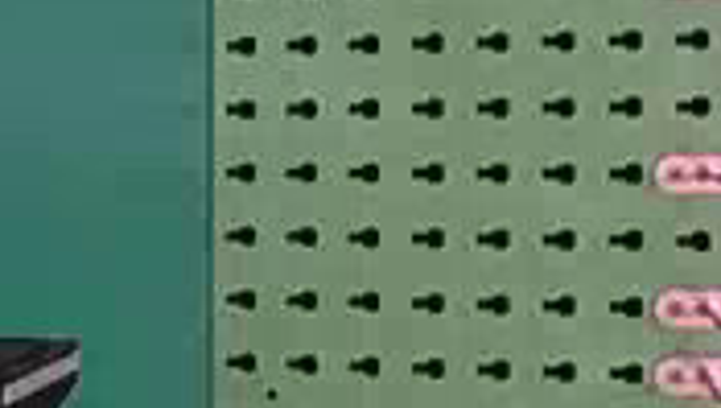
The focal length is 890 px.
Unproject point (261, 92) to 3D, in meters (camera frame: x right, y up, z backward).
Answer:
(-0.072, 0.084, -0.674)

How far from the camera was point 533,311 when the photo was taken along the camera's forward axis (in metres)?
0.638

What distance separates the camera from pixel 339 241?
665mm

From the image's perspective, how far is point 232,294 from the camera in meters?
0.688

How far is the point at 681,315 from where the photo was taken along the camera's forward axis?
0.617 m

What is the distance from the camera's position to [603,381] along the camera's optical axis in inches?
24.87

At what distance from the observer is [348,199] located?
662 mm

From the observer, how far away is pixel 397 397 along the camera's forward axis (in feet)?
2.177

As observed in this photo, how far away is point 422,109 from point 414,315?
15.1 cm

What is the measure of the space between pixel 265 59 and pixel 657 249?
31.9 cm

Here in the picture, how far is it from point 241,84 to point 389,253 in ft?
0.554

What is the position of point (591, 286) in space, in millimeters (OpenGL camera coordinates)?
(165, -59, -628)

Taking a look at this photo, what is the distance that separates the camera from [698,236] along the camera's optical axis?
2.083 feet

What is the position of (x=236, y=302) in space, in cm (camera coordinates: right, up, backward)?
(-9.0, -7.3, -69.0)

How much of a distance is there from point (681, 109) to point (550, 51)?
0.111 meters

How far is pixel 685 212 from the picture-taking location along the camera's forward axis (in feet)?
2.002
